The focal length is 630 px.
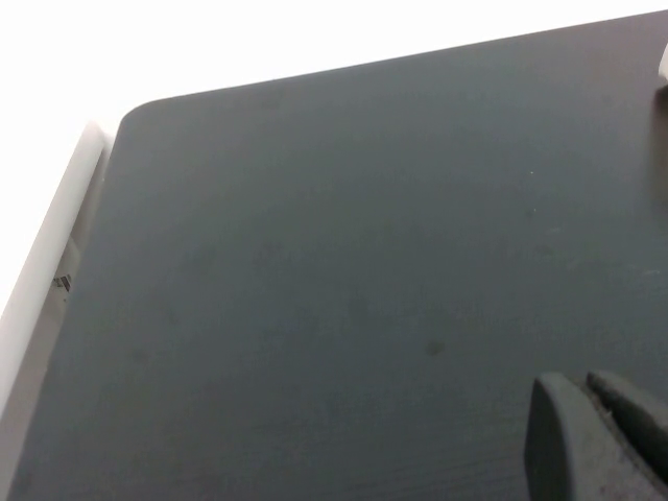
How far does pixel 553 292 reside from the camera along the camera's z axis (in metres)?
0.337

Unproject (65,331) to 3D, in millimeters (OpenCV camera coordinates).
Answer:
(-159, 44, 383)

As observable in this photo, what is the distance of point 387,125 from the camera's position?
498 mm

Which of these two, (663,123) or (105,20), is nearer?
(663,123)

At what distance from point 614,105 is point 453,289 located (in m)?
0.218

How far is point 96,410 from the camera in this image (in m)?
0.332

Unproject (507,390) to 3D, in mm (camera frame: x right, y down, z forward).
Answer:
(83, 62, 297)

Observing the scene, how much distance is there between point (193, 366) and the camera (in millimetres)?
342

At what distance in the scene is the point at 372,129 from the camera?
49.8 cm

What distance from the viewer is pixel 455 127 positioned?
478mm

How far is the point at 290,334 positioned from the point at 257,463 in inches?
3.08

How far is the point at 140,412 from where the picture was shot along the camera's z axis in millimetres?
325

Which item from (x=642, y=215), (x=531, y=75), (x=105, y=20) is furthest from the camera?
(x=105, y=20)

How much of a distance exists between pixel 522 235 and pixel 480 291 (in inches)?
2.08

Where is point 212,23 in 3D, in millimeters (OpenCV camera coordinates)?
(-108, -218, 586)

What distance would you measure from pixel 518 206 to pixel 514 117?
109mm

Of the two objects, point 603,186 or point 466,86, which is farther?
point 466,86

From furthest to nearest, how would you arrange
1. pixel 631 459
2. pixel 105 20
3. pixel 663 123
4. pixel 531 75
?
1. pixel 105 20
2. pixel 531 75
3. pixel 663 123
4. pixel 631 459

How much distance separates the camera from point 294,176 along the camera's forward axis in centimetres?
46.6

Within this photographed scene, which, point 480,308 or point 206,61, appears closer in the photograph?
point 480,308

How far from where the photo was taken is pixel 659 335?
1.004 ft

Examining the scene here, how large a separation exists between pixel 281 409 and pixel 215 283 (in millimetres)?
110

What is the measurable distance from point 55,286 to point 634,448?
1.530 ft
